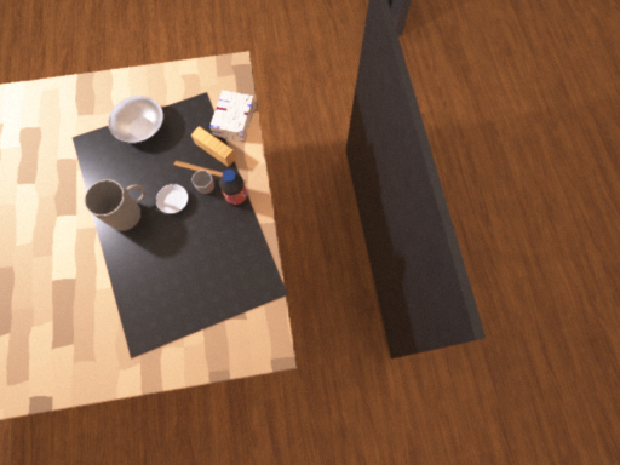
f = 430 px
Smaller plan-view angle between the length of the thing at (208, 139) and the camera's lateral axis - 37°
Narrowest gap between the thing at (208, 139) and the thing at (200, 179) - 5.3 centimeters
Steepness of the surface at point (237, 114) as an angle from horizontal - 0°
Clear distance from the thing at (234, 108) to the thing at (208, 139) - 1.6 centimeters
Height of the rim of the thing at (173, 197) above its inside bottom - 1.5 centimeters
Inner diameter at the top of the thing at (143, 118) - 14.1 centimeters
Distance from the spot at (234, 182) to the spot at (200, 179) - 15.4 centimeters
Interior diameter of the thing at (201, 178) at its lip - 4.7 centimeters
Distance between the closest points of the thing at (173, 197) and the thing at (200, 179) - 2.6 centimeters
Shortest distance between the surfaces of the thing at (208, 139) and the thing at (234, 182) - 5.9 centimeters
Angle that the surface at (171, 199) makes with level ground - 1°
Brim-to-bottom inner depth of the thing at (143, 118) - 4.3 centimeters
